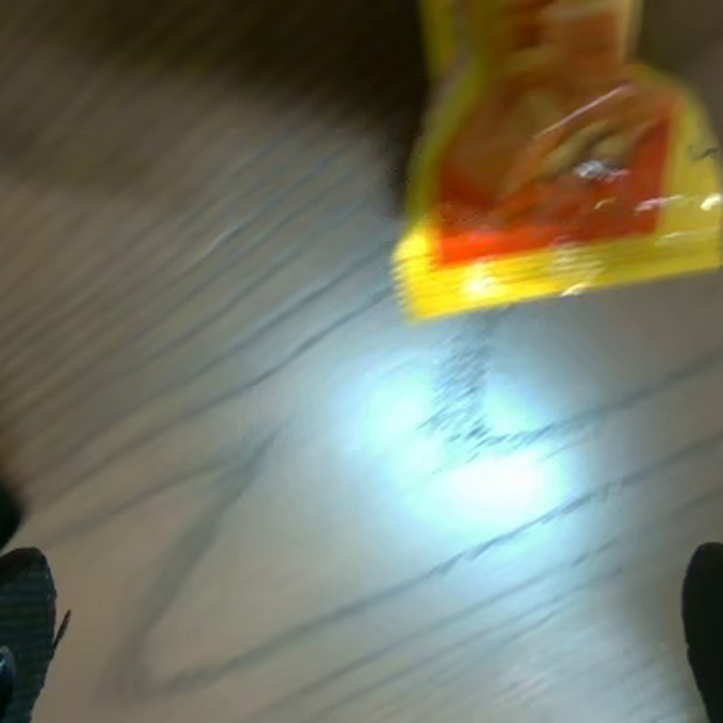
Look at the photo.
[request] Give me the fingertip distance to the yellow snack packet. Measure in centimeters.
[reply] 8.0
